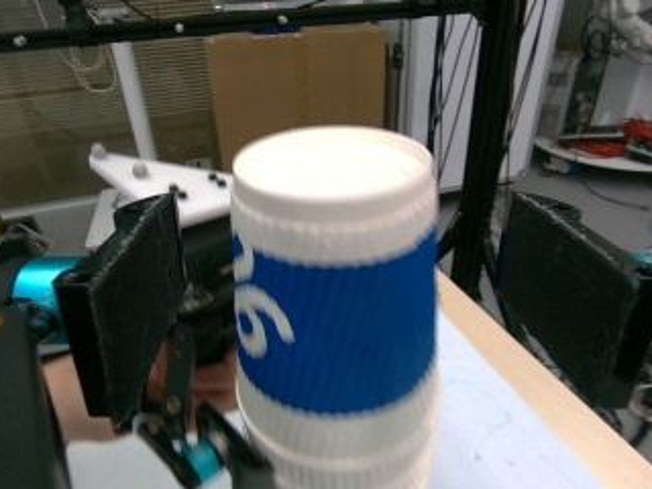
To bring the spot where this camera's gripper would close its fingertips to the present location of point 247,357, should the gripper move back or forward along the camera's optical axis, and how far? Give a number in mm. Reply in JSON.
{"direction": "forward", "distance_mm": 27}

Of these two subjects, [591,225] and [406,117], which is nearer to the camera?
[406,117]

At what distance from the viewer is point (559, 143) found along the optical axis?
2.74 metres

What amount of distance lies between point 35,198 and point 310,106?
163.4 cm

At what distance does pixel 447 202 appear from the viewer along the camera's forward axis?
2.27 metres

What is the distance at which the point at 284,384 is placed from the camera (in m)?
0.13

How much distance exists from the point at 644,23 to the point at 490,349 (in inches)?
97.32

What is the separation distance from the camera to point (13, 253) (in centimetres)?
180.3

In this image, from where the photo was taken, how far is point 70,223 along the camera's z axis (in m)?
2.17

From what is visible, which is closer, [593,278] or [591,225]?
[593,278]

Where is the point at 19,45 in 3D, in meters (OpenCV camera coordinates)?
(-0.647, -0.419, 0.896)

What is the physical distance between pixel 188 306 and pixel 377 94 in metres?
1.79

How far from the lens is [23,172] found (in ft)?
7.34

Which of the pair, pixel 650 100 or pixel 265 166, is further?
pixel 650 100

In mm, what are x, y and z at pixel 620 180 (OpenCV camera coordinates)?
(1694, -370, 2615)

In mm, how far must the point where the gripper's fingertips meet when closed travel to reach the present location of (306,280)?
10

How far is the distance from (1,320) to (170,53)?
2.34 meters

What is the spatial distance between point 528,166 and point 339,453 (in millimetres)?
2989

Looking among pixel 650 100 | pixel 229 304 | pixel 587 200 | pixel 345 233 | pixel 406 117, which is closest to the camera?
pixel 345 233

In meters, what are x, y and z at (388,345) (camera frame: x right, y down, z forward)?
(0.017, 0.029, 0.126)

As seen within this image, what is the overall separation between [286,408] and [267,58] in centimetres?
175.3

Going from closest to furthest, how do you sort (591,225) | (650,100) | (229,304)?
(229,304), (591,225), (650,100)

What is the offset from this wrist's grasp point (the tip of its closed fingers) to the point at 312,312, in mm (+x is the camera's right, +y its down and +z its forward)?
(-7, 10, 7)

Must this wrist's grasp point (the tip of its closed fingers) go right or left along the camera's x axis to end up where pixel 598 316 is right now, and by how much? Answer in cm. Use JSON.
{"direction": "right", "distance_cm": 4.5}

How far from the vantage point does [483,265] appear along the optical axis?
1529 mm

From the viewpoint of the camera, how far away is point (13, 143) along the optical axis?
2.16m

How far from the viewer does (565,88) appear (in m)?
2.74
